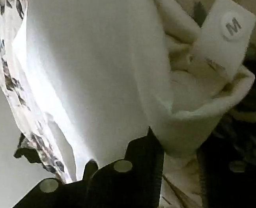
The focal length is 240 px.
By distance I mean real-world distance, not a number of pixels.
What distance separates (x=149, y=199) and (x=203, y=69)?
61 millimetres

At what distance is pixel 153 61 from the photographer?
10.4cm

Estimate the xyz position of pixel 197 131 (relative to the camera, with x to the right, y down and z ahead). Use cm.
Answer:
(2.8, 1.2, 9.8)

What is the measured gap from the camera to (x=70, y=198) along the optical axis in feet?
0.258

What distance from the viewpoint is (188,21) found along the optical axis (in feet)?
0.333

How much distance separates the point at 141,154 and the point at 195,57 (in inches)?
1.94

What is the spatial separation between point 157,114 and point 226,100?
0.096ft

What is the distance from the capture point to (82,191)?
0.082 m

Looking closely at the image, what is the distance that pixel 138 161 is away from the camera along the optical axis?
92 mm

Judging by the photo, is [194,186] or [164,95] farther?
[194,186]

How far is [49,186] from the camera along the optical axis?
0.265 ft

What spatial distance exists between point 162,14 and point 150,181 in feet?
0.241

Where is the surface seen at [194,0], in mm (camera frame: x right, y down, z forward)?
(29, -47, 98)

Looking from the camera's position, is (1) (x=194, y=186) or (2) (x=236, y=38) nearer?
(2) (x=236, y=38)

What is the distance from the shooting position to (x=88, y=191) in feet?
0.266

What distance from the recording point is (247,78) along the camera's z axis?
3.64 inches
